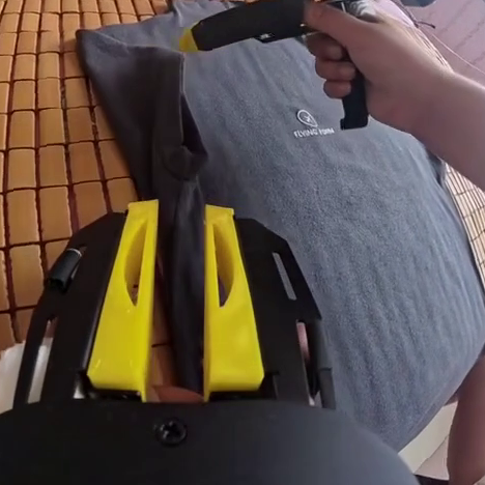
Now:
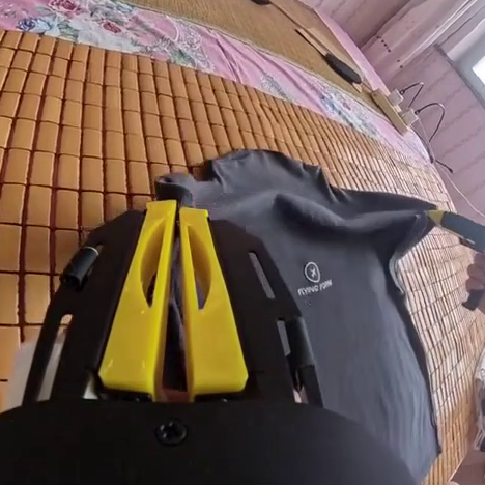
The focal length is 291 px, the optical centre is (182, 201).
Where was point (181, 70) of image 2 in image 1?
out of view
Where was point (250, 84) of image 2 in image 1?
out of view
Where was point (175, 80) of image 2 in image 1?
out of view
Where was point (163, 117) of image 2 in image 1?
out of view
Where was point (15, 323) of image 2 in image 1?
[13, 32]
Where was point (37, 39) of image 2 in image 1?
out of view
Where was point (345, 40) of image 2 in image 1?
out of view
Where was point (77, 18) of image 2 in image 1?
out of view
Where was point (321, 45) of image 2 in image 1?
out of view
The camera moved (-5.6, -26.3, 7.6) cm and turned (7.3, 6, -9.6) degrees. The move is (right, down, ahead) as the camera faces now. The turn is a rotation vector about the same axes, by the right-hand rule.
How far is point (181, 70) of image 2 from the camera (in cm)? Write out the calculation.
Match in image 1: out of view, so can't triangulate
Depth by eye ≈ 41.4 cm
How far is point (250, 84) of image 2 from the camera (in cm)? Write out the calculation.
Match in image 1: out of view, so can't triangulate
Depth by eye ≈ 48.6 cm
